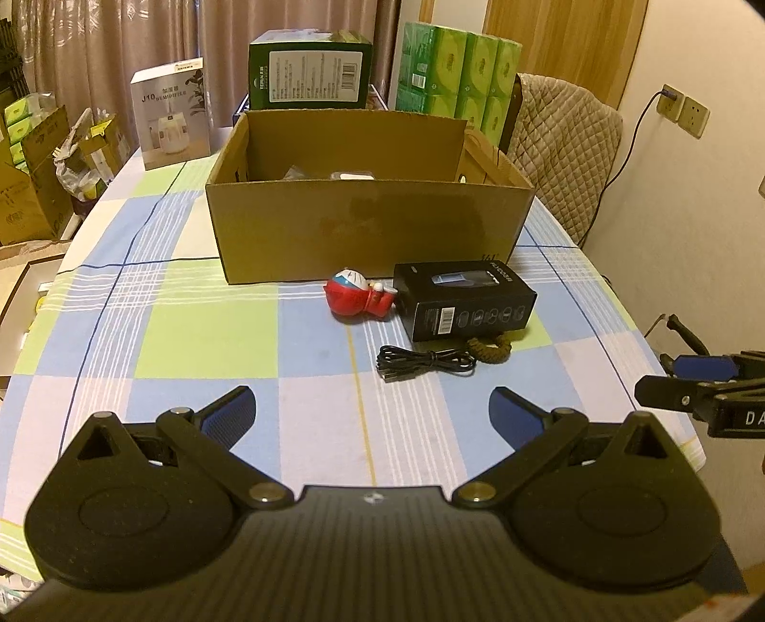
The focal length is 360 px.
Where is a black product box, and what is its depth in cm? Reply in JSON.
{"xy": [466, 299], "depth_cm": 31.2}
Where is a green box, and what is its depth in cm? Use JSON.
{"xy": [311, 72], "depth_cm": 48.5}
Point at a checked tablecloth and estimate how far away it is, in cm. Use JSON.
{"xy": [191, 335], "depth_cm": 32.4}
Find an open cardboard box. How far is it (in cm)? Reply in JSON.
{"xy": [368, 239], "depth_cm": 35.7}
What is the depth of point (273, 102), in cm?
51.3
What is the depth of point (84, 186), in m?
0.805
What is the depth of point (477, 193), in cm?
33.1
